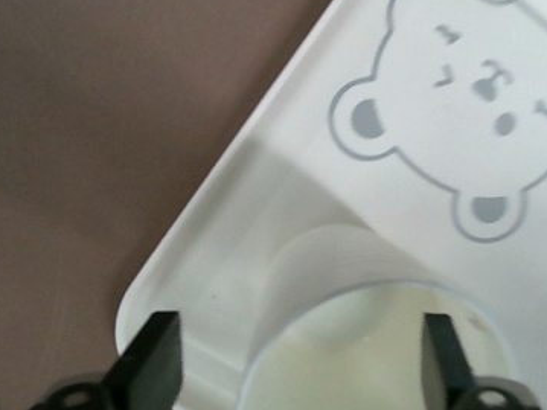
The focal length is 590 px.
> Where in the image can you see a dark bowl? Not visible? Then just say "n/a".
n/a
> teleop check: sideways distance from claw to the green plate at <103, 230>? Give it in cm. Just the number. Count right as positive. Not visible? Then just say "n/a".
n/a
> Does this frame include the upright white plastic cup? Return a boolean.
True
